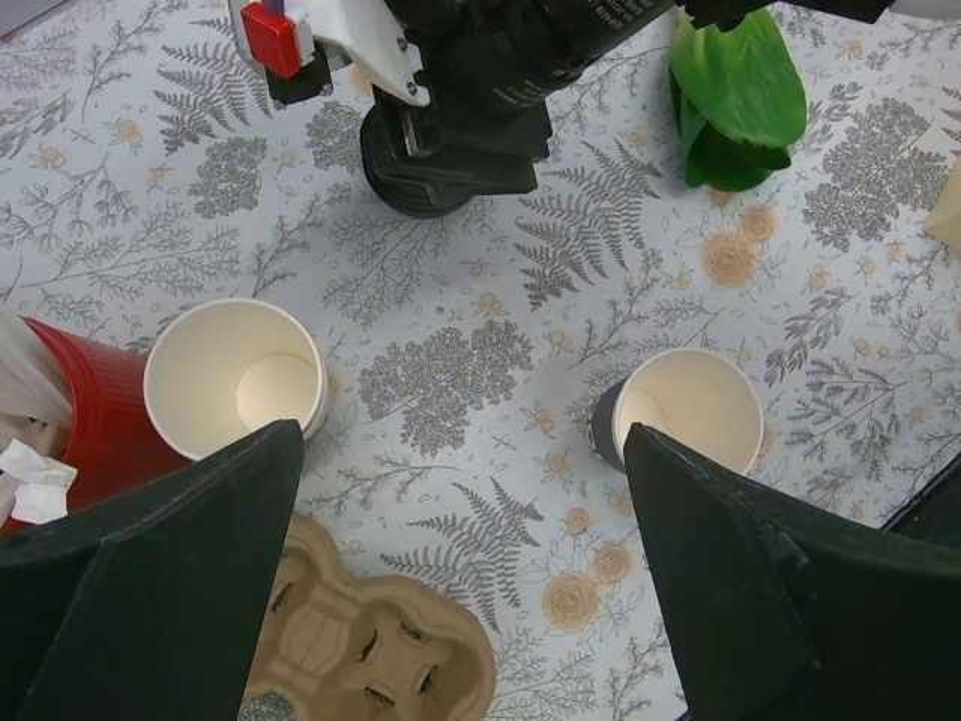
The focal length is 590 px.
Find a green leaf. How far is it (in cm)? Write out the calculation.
Pixel: (739, 75)
Edges: (678, 84), (798, 77)
Span in the image = sqrt((798 - 678)^2 + (84 - 77)^2) = 120 px
Real span ≈ 8.6 cm
Depth = focal length * real span / span in the image = 590 * 8.6 / 120 = 42.3 cm
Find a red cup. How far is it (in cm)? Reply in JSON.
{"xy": [117, 454], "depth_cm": 30.3}
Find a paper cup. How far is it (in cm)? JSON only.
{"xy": [234, 367], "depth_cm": 38.3}
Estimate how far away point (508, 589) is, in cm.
42.1
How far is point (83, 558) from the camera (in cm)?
6.6
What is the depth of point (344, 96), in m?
0.46
